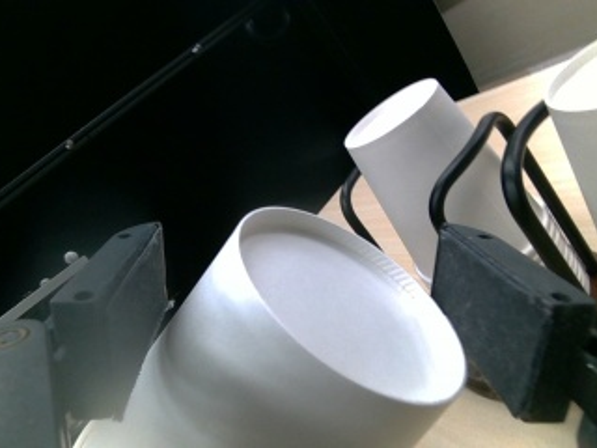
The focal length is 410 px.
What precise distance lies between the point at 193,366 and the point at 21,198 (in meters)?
1.14

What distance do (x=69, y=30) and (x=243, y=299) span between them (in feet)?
4.18

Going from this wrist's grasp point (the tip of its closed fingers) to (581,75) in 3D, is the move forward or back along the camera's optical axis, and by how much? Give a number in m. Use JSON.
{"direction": "forward", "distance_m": 0.024}

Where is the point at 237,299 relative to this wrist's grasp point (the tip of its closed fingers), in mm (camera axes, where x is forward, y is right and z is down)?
(-33, -11, 9)

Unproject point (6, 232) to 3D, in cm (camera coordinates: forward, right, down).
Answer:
(97.4, -75.1, 2.2)

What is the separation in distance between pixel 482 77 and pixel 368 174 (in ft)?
5.72

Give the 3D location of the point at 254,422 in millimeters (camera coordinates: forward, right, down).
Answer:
(79, -9, 39)

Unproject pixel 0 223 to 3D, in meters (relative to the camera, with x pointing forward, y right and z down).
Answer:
(0.964, -0.758, -0.002)

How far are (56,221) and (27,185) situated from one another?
11.6cm

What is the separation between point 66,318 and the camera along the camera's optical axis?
61 millimetres

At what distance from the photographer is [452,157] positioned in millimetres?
193

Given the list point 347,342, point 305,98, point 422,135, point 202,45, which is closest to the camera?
point 347,342

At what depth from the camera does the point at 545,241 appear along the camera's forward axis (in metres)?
0.15

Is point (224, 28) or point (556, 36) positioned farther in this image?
point (556, 36)

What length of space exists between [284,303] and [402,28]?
1.42 meters

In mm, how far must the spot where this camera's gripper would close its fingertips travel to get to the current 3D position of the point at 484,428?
175

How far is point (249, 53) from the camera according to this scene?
1.32 metres

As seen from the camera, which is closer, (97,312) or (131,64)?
(97,312)

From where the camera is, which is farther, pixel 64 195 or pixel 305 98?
pixel 305 98

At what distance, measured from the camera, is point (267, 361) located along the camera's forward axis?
2.97 inches

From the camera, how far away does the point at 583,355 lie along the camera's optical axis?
0.07 metres

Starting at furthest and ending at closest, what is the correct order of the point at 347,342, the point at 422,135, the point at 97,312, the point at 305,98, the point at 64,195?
the point at 305,98
the point at 64,195
the point at 422,135
the point at 347,342
the point at 97,312

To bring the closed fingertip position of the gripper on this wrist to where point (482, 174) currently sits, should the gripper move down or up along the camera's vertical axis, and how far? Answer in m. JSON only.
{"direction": "up", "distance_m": 0.030}

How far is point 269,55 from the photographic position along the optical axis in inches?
53.46

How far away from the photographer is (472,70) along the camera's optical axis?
1.70 meters

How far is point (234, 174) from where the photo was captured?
129.3 centimetres

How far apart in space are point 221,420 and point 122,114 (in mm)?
1200
